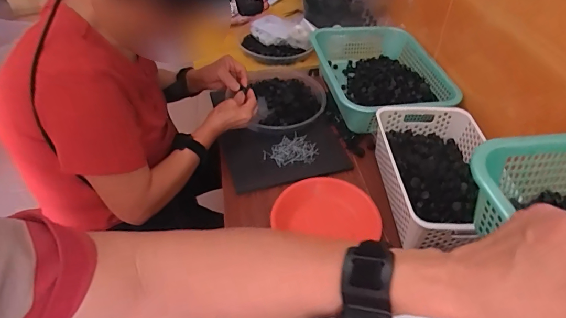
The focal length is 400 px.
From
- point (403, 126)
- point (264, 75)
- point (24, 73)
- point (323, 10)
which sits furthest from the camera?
point (323, 10)

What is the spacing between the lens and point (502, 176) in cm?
45.5

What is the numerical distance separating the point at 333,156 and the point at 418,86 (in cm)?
32.8

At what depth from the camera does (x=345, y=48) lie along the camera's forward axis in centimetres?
114.9

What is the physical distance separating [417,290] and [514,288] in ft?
0.196

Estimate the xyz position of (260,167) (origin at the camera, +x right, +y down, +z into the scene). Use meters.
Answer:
(-0.044, 0.016, 0.825)

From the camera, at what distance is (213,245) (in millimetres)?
322

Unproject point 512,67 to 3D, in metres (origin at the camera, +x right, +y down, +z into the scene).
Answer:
(0.509, -0.202, 0.828)

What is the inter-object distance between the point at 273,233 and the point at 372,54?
3.183 feet

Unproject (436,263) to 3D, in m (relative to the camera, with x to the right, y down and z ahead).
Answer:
(0.108, 0.073, 0.272)

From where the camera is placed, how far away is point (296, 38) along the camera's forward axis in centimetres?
114.2

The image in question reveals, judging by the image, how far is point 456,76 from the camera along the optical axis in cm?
99.3

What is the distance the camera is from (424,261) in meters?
0.276

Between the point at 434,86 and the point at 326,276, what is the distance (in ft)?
2.720

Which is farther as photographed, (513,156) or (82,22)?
(82,22)

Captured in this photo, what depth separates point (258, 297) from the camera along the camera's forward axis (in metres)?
0.299

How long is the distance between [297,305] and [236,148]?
0.579 meters

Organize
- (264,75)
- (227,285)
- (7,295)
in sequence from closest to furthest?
1. (7,295)
2. (227,285)
3. (264,75)

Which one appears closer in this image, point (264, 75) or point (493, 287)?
point (493, 287)

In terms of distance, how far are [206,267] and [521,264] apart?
219 mm

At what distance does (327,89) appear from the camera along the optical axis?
108.3 centimetres

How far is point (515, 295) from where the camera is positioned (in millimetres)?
240

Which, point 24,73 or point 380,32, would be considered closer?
point 24,73
